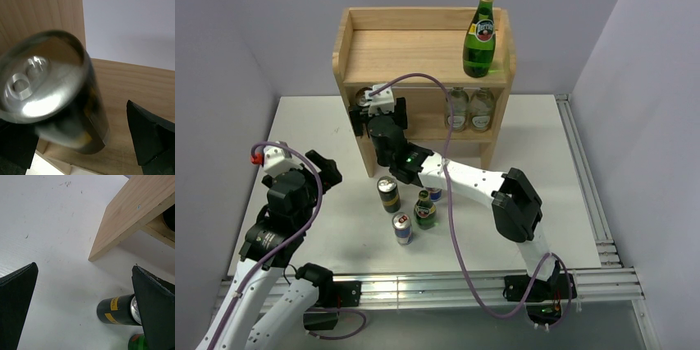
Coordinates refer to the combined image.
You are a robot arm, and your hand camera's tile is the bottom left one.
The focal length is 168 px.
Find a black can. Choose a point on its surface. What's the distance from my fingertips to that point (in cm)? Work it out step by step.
Where the fingertips would meet: at (84, 268), depth ≈ 14.9 cm
Black can: at (119, 309), depth ≈ 31.0 cm
Ahead = object depth − fingertip depth = 31.0 − 14.9 = 16.1 cm
Right of the fingertips ≈ 5.9 cm
Down from the fingertips ≈ 9.6 cm
Total distance = √(ahead² + right² + down²) = √(16.1² + 5.9² + 9.6²) = 19.7 cm
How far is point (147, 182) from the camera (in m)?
0.298
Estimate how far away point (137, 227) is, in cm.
27.3
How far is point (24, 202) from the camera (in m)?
0.429
